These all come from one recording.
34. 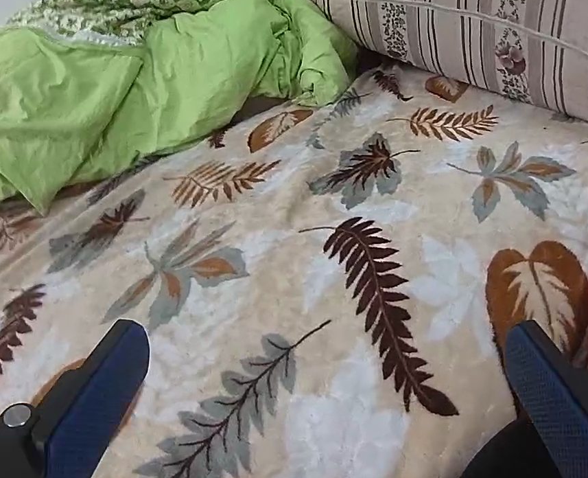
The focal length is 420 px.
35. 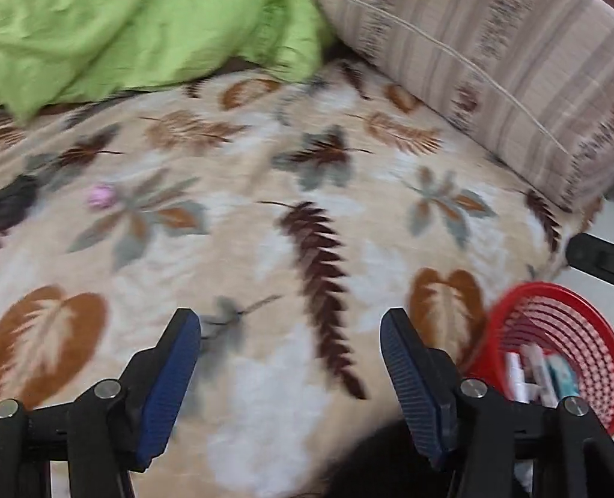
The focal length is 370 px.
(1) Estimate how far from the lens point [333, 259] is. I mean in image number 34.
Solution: About 38.0 centimetres.
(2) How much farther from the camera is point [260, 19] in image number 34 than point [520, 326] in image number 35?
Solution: 37.5 centimetres.
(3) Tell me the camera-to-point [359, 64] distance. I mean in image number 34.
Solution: About 85.0 centimetres.
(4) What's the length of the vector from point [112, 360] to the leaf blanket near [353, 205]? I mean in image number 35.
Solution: About 31.0 centimetres.
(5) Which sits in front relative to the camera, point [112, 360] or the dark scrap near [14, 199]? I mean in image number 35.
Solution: Point [112, 360].
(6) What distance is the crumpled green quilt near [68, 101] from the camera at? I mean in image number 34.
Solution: About 62.7 centimetres.
